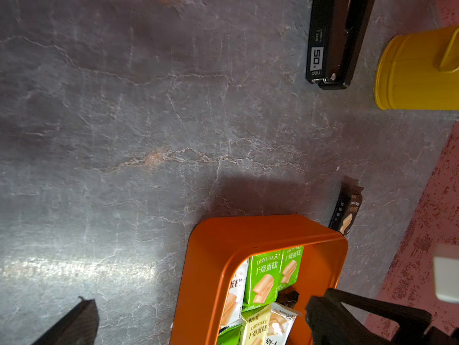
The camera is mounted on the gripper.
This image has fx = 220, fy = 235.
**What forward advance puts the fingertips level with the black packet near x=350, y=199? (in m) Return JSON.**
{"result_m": 0.223}

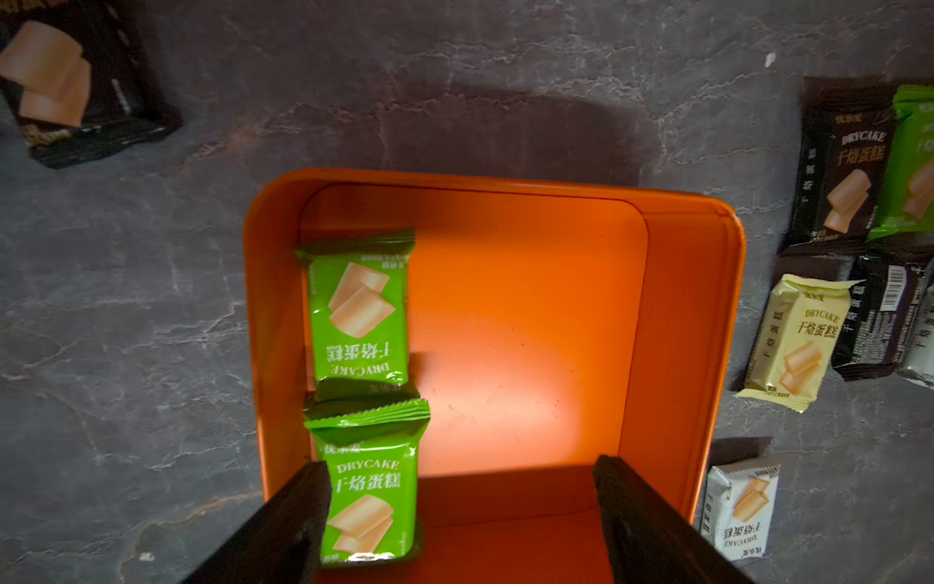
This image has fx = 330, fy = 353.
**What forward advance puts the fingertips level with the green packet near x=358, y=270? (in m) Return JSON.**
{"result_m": 0.074}

